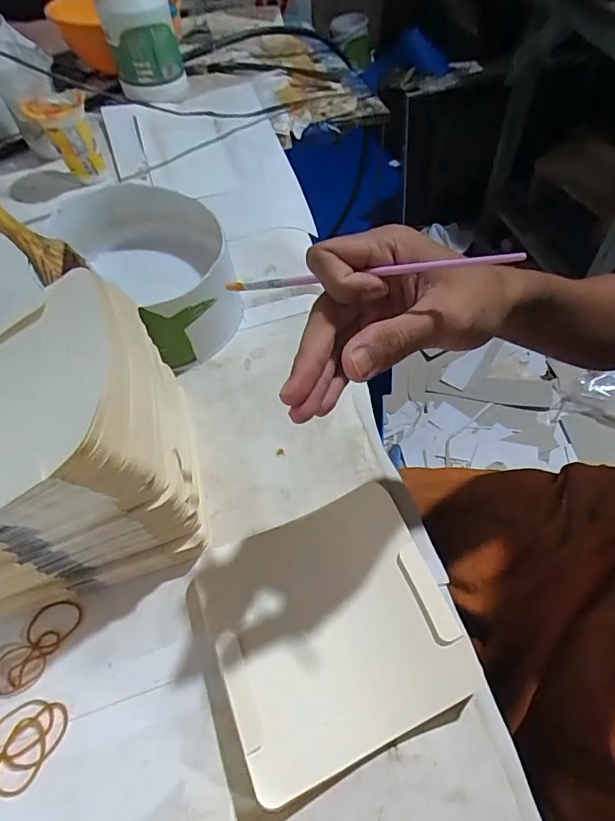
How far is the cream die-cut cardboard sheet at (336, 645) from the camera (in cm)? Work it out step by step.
Opposite edges: (279, 525), (378, 751)
Real span ≈ 18.1 cm
Span in the image = sqrt((378 - 279)^2 + (751 - 525)^2) = 247 px
Focal length ≈ 480 px
Distance = focal length * real span / span in the image = 480 * 18.1 / 247 = 35.2 cm
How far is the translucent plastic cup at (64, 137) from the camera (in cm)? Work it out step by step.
Opposite edges: (55, 94), (84, 183)
Real span ≈ 12.0 cm
Span in the image = sqrt((84 - 55)^2 + (183 - 94)^2) = 94 px
Distance = focal length * real span / span in the image = 480 * 12.0 / 94 = 61.3 cm
